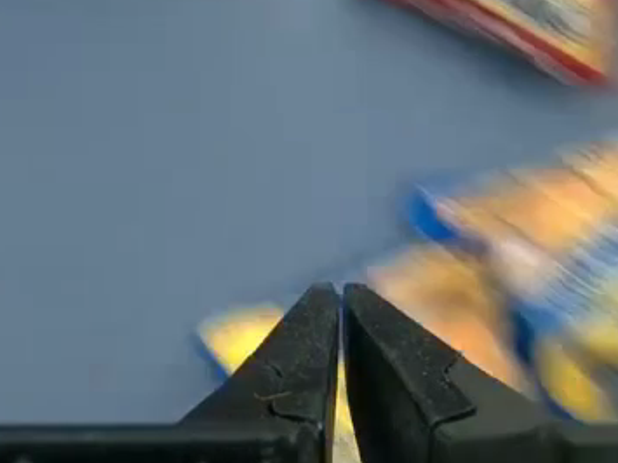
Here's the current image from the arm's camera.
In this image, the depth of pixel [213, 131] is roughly 23.5 centimetres.
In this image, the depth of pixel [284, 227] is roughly 23.0 centimetres.
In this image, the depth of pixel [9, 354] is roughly 18.7 centimetres.
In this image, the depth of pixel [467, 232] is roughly 23.1 centimetres.
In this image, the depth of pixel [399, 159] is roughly 25.7 centimetres.
